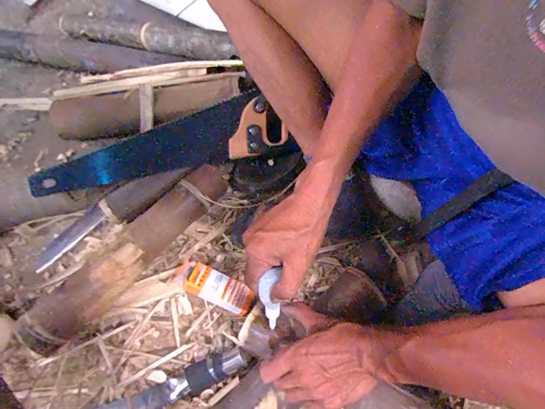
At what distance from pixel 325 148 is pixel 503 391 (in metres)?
0.27

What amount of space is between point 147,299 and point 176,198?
163 millimetres

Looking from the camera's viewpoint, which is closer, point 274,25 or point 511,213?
point 511,213

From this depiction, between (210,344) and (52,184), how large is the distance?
36.6 cm

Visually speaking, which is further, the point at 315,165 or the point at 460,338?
the point at 315,165

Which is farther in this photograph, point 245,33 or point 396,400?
point 245,33

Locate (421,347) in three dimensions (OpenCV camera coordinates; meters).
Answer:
(0.142, 0.136, 0.305)

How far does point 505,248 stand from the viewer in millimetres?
314

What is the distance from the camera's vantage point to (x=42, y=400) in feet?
1.65

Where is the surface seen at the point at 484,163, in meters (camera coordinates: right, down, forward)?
(0.221, -0.043, 0.326)

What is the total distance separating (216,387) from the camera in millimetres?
477

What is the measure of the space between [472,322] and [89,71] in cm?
89.8

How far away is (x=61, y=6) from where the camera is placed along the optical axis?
0.95 m

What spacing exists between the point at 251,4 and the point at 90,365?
1.800ft

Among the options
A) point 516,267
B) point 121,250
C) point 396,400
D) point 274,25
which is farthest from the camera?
point 121,250

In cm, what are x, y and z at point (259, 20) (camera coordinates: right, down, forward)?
(-1.6, -23.3, 42.4)

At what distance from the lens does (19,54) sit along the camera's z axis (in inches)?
33.07

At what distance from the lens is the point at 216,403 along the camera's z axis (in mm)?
460

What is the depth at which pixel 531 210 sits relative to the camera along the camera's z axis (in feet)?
0.97

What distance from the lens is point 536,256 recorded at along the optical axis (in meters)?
0.29

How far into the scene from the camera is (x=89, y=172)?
0.58 m

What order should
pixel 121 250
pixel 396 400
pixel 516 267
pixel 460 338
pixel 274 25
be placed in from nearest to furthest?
1. pixel 460 338
2. pixel 516 267
3. pixel 396 400
4. pixel 274 25
5. pixel 121 250

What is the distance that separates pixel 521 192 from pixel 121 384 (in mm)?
559
